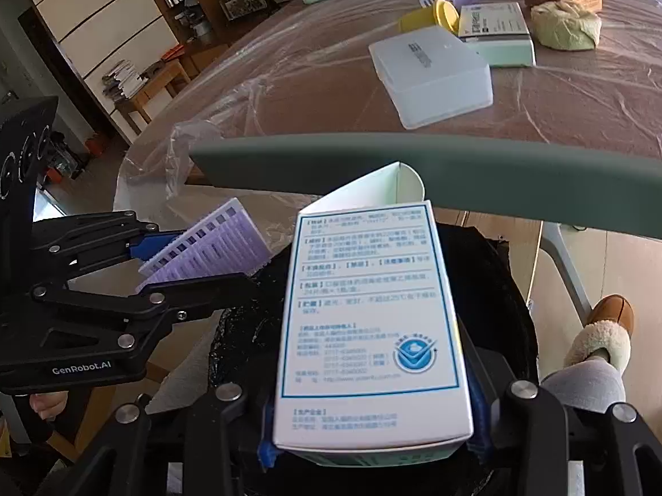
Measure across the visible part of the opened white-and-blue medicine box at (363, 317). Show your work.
Physical span: about 4.4 cm
Edges: (282, 329), (453, 306)
Span in pixels = sqrt((453 - 282)^2 + (329 - 306)^2) = 173 px
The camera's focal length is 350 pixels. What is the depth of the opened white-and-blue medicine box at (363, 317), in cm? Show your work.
Distance from the camera = focal length * physical span / span in pixels = 350 * 4.4 / 173 = 8.9 cm
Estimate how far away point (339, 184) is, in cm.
18.1
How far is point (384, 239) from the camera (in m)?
0.104
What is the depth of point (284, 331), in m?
0.086
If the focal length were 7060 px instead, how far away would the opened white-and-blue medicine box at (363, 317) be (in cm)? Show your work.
Distance from the camera = focal length * physical span / span in pixels = 7060 * 4.4 / 173 = 179.6 cm
